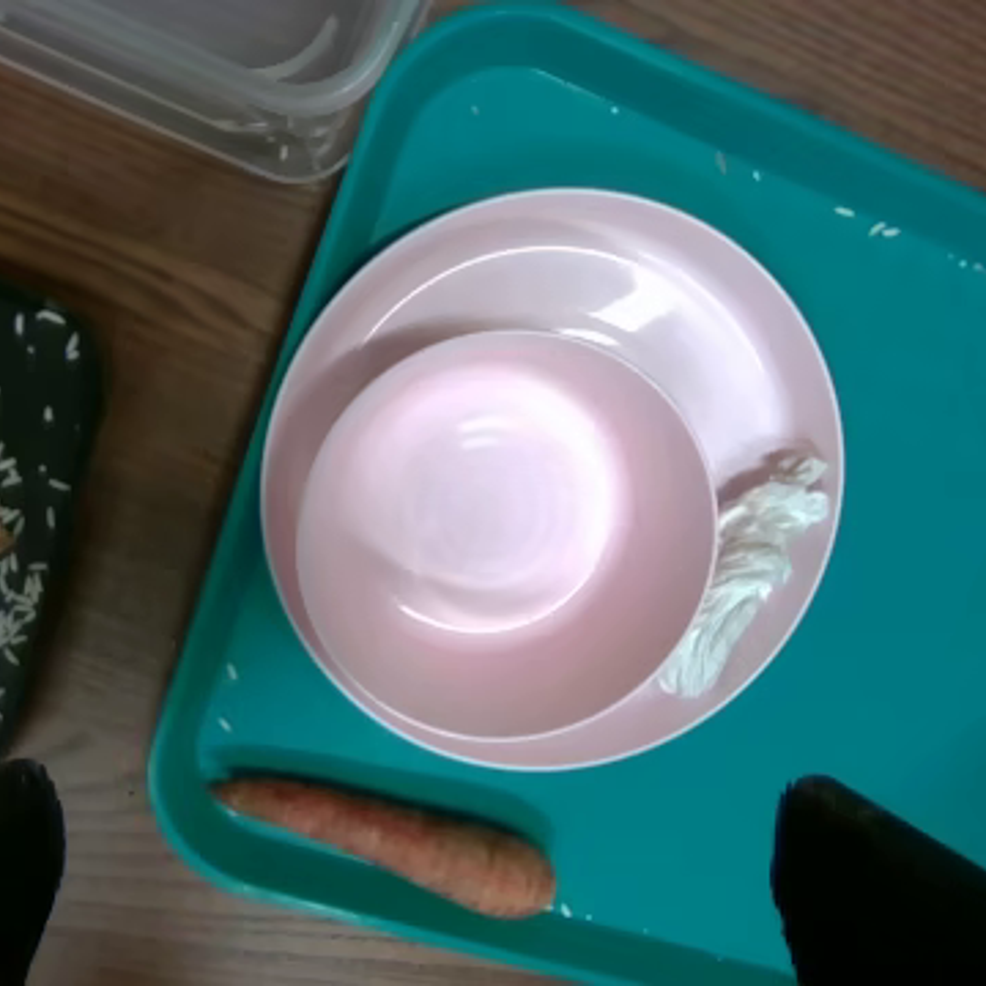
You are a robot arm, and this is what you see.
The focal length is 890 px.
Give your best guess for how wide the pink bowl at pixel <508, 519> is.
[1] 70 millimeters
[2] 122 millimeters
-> 2
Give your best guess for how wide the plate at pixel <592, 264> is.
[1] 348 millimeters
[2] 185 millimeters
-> 2
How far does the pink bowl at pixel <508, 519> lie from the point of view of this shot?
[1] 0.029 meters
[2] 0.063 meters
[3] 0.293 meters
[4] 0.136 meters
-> 3
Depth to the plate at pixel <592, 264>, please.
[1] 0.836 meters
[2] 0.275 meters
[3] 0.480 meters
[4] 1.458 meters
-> 2
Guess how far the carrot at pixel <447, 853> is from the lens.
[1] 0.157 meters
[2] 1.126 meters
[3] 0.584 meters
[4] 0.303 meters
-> 4
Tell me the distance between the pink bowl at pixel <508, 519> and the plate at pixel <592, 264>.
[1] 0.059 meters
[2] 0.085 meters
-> 2
